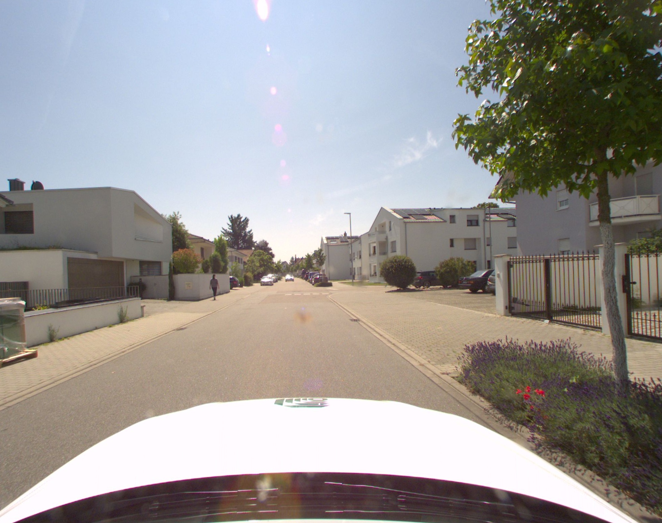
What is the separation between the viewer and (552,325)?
27.4 feet

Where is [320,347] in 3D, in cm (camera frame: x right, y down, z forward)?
(-25, 177, 674)

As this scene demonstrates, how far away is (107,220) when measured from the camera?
17580 mm

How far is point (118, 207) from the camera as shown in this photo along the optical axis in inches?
734

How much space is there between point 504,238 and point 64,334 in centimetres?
4592

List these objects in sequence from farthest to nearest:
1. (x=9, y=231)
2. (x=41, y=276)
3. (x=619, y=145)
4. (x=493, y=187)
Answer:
(x=9, y=231), (x=41, y=276), (x=493, y=187), (x=619, y=145)

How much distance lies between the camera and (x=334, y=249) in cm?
6921

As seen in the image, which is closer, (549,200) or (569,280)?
(569,280)

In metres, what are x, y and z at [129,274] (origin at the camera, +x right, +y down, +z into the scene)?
(-14.32, 0.91, 21.65)

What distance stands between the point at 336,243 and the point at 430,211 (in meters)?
28.2

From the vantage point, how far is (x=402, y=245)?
1607 inches

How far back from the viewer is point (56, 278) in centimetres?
1451

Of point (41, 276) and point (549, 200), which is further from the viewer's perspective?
point (549, 200)

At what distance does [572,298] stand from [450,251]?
31849mm

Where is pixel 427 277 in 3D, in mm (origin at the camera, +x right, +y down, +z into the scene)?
(7815, 1379, 28078)

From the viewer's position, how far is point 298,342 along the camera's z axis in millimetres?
7247

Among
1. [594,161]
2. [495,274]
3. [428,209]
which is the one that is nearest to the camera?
[594,161]

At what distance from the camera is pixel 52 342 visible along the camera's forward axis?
294 inches

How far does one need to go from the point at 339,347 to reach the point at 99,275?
1735cm

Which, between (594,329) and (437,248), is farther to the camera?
(437,248)

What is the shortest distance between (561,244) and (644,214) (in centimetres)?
394

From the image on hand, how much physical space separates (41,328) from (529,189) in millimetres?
10338

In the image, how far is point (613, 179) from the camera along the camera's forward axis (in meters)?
3.48
